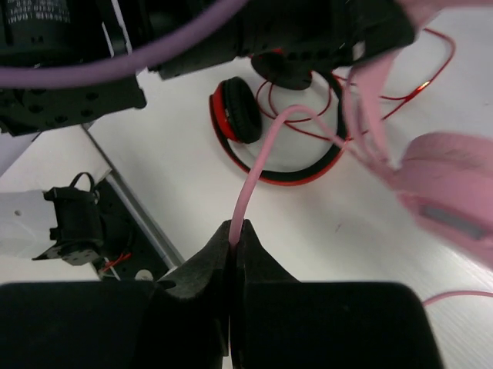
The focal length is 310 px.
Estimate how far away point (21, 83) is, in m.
0.13
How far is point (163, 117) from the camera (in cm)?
50.0
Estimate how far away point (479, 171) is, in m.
0.14
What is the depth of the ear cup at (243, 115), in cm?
39.5
